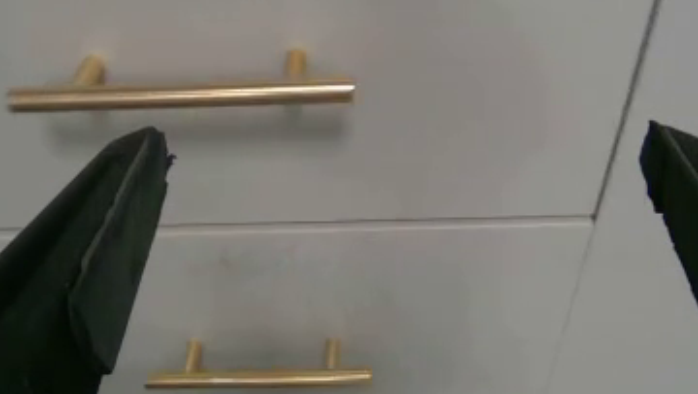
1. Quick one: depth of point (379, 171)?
roughly 0.321 m
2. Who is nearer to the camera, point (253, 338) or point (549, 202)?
point (549, 202)
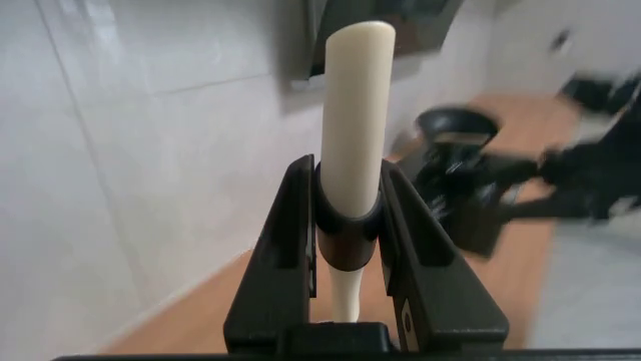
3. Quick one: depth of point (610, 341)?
roughly 1.277 m
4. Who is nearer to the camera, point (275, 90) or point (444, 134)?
point (275, 90)
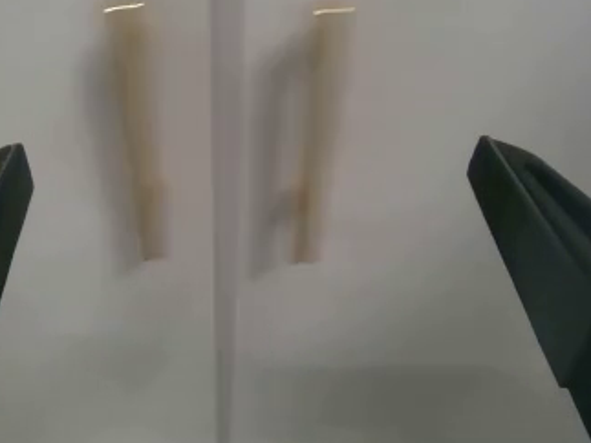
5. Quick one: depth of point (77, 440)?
roughly 0.452 m
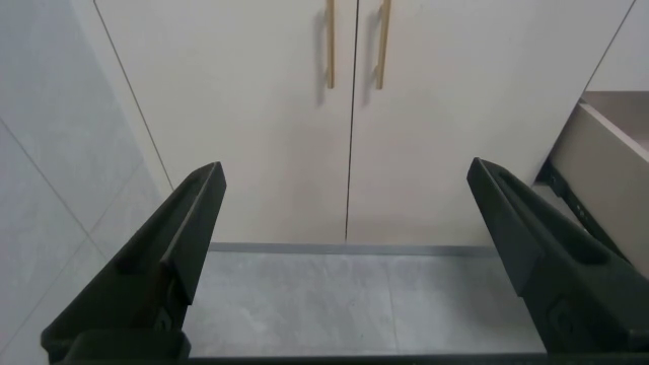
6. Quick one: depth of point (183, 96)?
roughly 0.550 m
